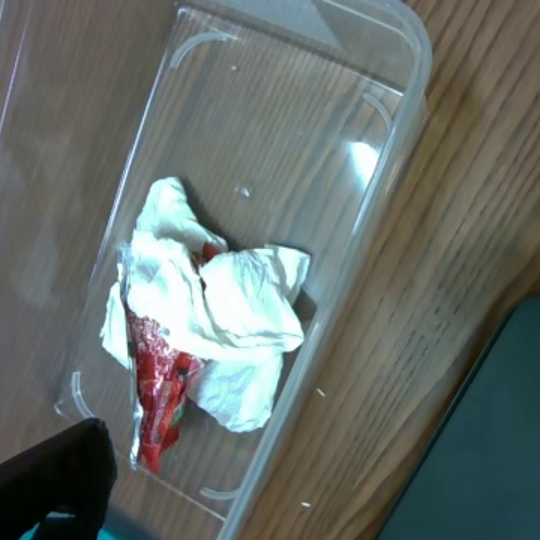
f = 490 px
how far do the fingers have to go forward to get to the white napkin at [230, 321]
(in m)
0.153 m.

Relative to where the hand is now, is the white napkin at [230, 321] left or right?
Left.

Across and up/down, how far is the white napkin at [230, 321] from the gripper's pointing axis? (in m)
Left: 0.062 m / down: 0.063 m.

